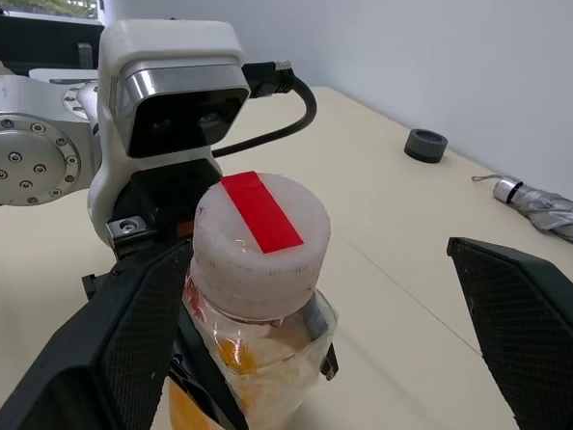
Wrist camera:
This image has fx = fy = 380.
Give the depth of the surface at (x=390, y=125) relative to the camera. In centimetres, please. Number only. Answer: 79.0
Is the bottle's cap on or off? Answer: on
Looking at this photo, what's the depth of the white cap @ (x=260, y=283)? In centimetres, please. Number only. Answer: 10.5
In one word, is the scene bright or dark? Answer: Bright
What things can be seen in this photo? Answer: A clear bottle with a white cap and red tape, another robot arm with a gripper and a cable, a black roll of tape, and a grey folded item on a pale table.
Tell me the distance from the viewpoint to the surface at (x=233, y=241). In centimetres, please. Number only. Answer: 10.6
